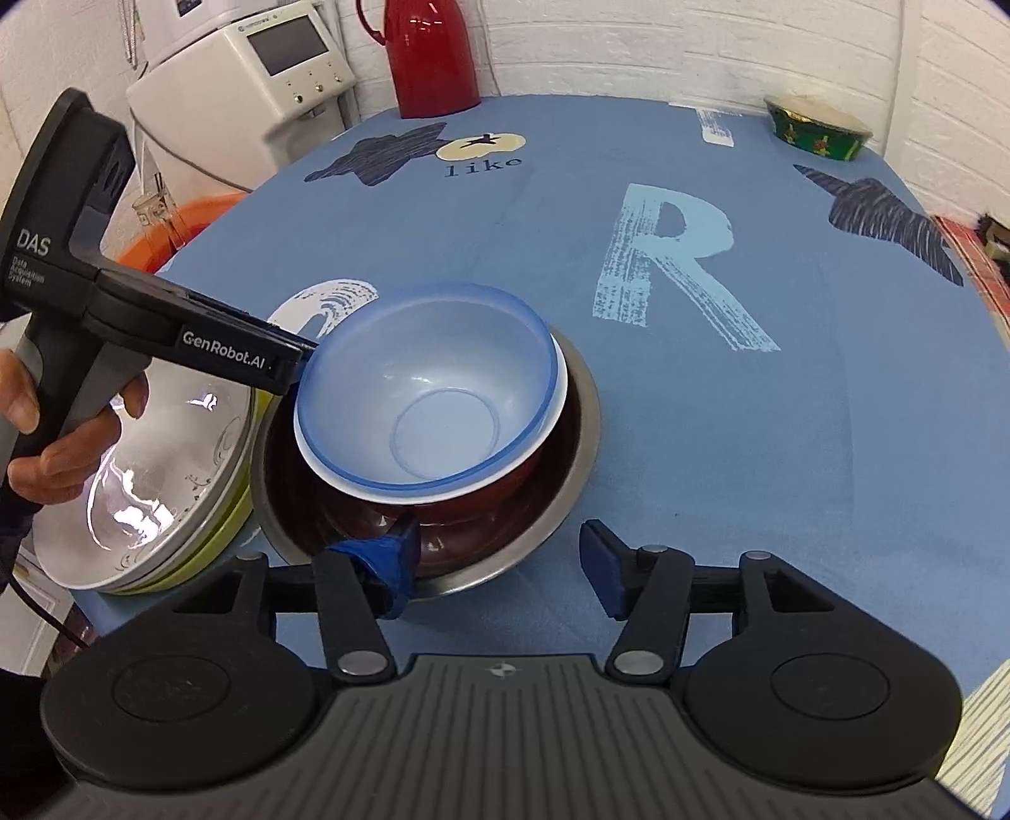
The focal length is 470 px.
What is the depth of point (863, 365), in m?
0.224
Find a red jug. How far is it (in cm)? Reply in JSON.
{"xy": [426, 41], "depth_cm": 54.9}
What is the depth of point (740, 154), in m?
0.434
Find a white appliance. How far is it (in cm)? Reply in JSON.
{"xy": [237, 106], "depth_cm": 57.9}
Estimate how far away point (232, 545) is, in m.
0.204
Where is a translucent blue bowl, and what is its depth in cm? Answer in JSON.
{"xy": [422, 394], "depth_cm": 18.9}
